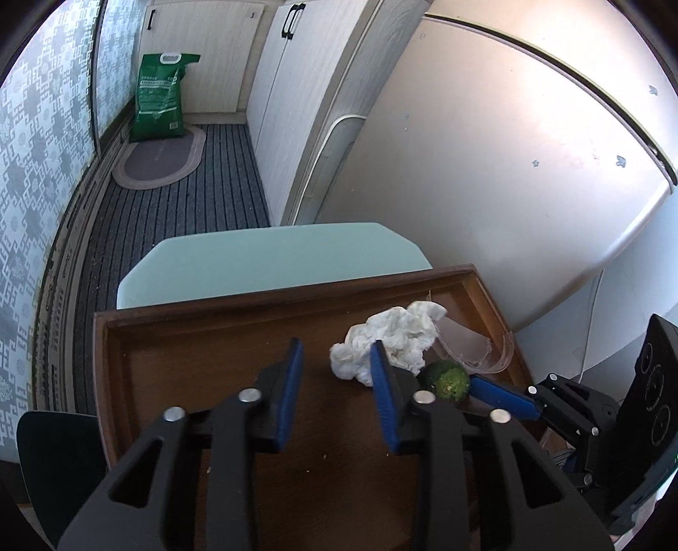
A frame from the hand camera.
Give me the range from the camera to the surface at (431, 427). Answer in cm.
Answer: 6.1 centimeters
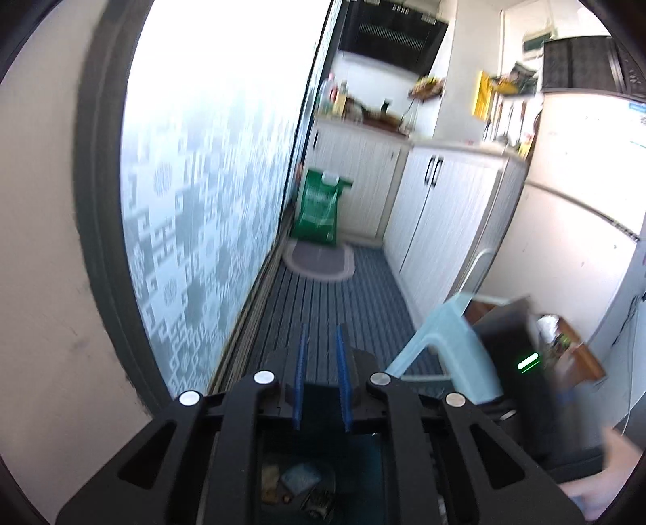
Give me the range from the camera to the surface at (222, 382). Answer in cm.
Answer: 46.0 centimeters
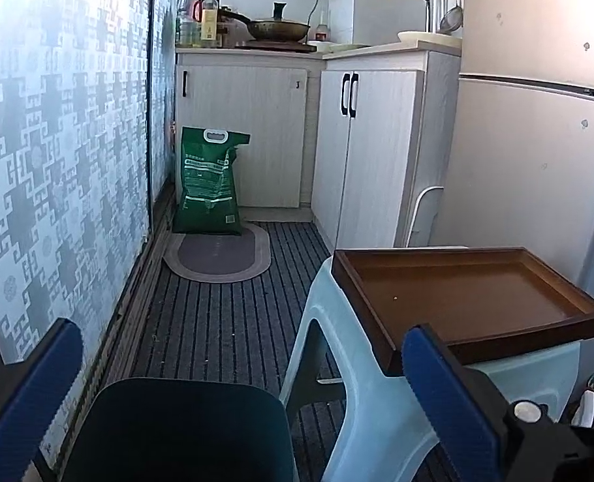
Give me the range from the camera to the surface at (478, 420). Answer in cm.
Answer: 7.5 centimeters
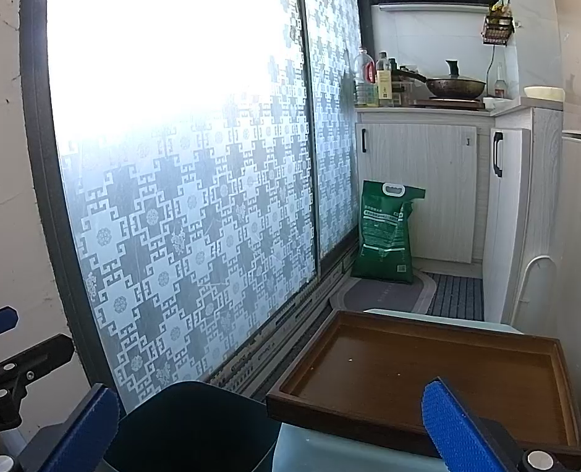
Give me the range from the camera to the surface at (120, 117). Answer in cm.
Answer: 54.4 centimeters
